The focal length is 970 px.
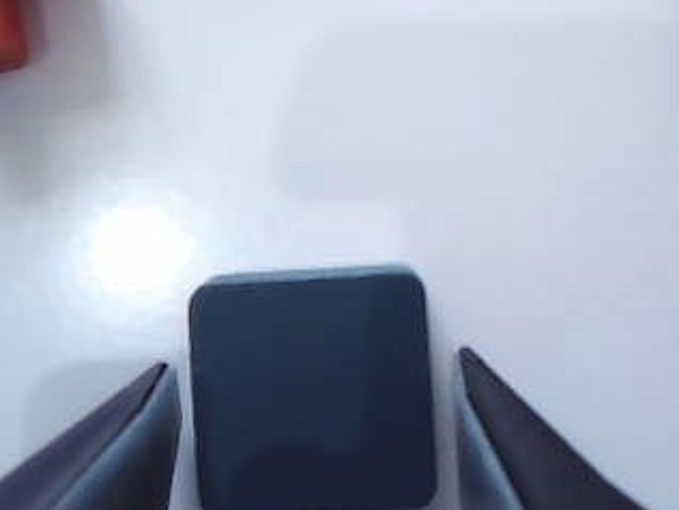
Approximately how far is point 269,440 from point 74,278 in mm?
42

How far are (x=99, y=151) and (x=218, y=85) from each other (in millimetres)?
22

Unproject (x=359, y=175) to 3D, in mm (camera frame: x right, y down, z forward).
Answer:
(3, -13, 154)

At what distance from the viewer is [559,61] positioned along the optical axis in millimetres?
150

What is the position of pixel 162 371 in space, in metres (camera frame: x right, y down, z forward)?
(-0.022, 0.015, 0.126)

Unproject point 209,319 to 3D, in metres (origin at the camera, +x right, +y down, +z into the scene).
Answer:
(-0.019, 0.009, 0.143)

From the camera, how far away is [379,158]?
0.15 m

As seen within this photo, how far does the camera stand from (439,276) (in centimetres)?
15.4

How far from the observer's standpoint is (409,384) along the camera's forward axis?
0.14 m

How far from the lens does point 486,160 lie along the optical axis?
152mm

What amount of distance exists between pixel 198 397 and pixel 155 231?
29 millimetres

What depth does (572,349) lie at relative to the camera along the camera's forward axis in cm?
15.3

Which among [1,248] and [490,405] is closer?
[490,405]

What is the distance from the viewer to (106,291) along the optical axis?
15.7 cm

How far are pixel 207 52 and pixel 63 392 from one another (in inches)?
2.30

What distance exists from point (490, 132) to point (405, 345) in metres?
0.04

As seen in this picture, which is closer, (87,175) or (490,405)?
(490,405)

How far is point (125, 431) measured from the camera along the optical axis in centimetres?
10.6

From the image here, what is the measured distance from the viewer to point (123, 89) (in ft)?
0.51

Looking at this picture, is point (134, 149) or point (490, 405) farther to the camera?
point (134, 149)
